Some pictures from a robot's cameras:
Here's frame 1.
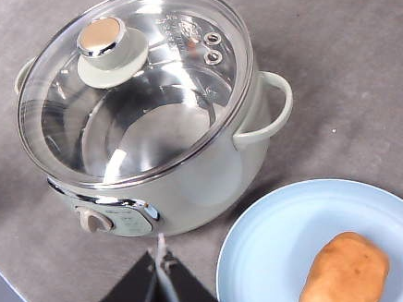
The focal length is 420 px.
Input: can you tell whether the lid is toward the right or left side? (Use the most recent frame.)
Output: left
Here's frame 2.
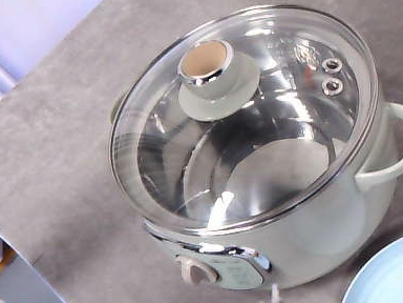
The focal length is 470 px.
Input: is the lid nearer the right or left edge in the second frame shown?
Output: right
